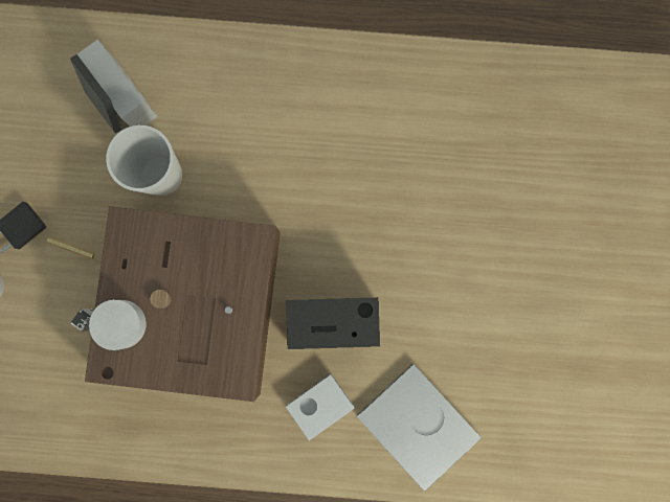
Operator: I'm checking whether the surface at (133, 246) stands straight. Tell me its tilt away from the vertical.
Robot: 90°
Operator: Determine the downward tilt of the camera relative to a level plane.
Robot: 86°
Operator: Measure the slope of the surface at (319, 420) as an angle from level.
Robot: 0°
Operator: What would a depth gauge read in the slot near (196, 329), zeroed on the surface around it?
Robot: 0.004 m
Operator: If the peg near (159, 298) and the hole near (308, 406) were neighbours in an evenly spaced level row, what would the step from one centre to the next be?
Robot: 0.197 m
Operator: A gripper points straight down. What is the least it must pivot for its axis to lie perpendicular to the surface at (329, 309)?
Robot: 0°
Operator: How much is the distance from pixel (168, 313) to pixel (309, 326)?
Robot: 0.152 m
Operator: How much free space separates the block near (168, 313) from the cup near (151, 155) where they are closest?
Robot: 0.019 m
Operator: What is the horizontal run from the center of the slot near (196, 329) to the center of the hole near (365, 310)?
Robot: 0.181 m
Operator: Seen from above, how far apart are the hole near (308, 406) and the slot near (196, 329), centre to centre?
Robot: 0.147 m
